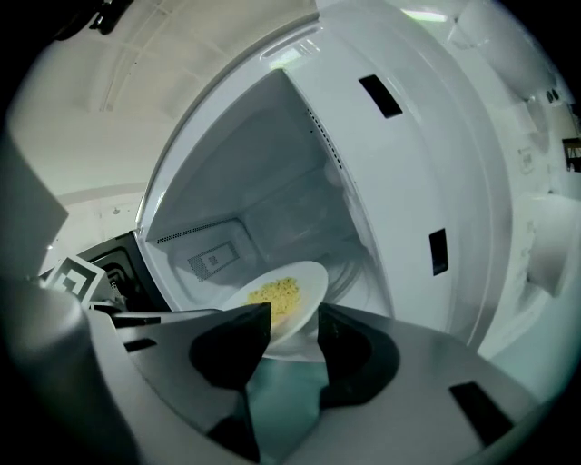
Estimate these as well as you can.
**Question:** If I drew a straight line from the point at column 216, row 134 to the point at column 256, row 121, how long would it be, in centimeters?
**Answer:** 3.1 cm

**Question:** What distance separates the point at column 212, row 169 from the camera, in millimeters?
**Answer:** 120 mm, roughly.

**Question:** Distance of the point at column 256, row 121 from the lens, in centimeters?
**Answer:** That's 8.3 cm.

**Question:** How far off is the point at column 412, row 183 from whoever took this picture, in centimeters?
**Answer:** Maybe 4.6 cm.

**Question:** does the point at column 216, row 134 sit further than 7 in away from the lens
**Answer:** No

